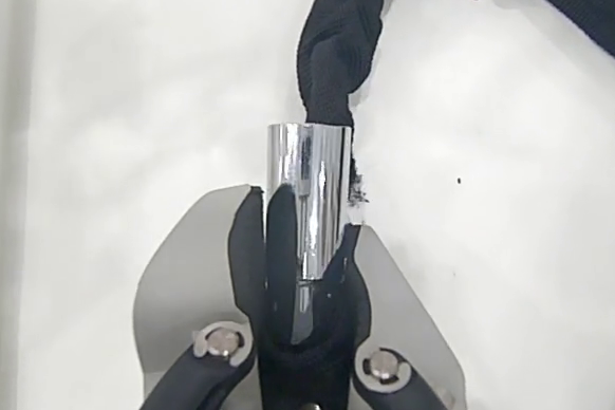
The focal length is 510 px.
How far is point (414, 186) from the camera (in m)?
0.155
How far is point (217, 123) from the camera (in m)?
0.160
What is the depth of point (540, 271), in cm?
14.8
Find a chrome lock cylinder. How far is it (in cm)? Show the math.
Pixel: (309, 182)
Endpoints: (302, 336), (310, 124)
Size in pixels = √((310 - 302)² + (336 - 124)²) = 212 px
True size ≈ 4.9 cm
Distance = focal length × true size / size in pixels = 510 × 4.9 / 212 = 11.8 cm
